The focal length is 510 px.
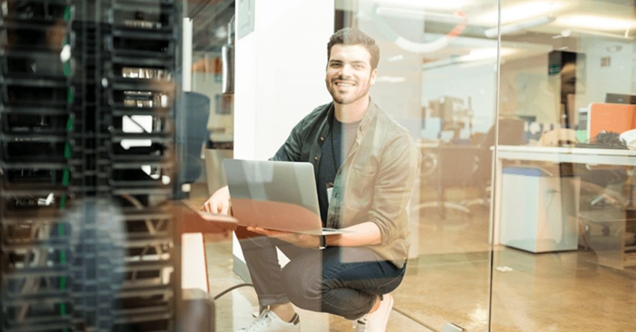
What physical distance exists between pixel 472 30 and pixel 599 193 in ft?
9.63

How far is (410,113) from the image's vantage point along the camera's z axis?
2.74m

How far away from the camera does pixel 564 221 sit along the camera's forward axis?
10.7ft

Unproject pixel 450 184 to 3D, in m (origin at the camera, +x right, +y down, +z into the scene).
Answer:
(1.14, 0.16, 4.38)

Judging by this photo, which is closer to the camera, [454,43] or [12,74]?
[12,74]

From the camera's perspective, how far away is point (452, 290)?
225 centimetres

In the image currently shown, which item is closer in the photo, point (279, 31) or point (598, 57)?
point (279, 31)

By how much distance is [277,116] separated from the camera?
1034mm

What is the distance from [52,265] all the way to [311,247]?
90 cm

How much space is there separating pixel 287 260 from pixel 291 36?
1.51 feet

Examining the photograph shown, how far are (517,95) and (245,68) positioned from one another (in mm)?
5901

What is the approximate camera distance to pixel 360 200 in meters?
1.28

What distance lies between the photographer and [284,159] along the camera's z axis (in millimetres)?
1052

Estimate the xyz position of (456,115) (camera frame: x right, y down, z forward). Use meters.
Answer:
(1.42, -0.52, 5.22)

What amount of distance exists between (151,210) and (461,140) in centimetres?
488

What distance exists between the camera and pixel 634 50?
13.9 ft

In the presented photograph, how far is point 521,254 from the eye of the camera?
314 cm

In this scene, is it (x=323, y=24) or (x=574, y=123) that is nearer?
(x=323, y=24)

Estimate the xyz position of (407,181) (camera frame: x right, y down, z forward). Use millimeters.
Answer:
(259, 46, 1484)

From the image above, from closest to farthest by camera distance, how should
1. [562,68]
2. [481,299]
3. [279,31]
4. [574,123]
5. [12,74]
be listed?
[12,74], [279,31], [481,299], [574,123], [562,68]

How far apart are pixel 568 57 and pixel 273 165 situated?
4.94 m

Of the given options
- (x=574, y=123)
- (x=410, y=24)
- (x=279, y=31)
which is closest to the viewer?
(x=279, y=31)

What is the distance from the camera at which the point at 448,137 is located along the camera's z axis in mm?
4840
